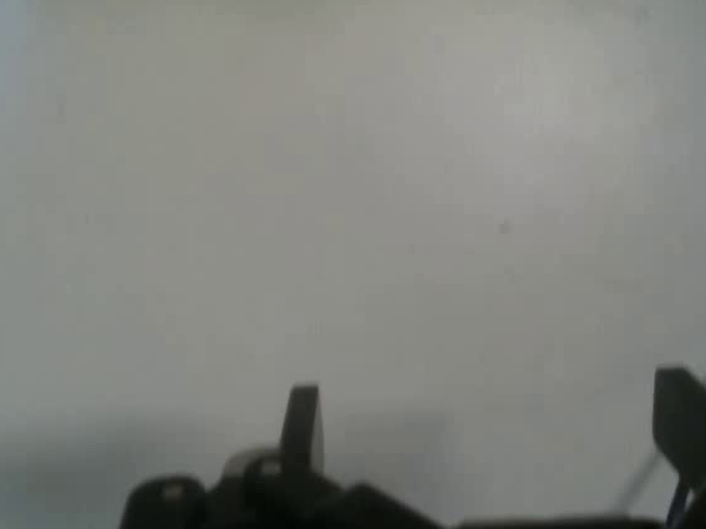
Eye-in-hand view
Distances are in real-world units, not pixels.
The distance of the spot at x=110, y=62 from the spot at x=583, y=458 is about 257 mm.
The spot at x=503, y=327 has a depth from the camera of 321 mm.
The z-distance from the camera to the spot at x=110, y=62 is 305 mm.
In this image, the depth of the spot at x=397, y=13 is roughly 314 mm.
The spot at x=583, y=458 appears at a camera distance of 326 mm.
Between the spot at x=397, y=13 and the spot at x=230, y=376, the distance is 166 mm.
